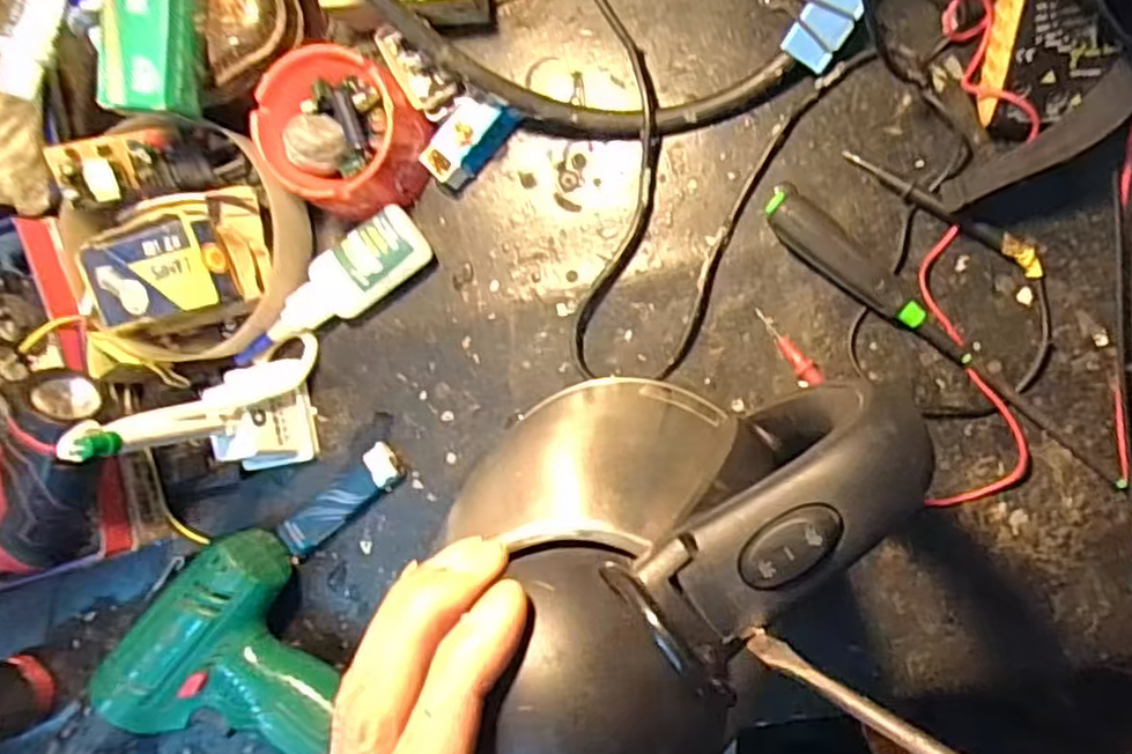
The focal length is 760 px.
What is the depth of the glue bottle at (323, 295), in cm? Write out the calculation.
Opposite edges: (236, 365), (417, 226)
Physical size ≈ 13.1 cm
Size in pixels = √((417 - 236)² + (365 - 226)²) = 228 px
Depth = focal length × physical size / size in pixels = 760 × 13.1 / 228 = 43.7 cm
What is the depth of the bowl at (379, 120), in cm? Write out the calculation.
Opposite edges: (249, 131), (432, 131)
Physical size ≈ 10.2 cm
Size in pixels = 432 - 249 = 183 px
Depth = focal length × physical size / size in pixels = 760 × 10.2 / 183 = 42.4 cm
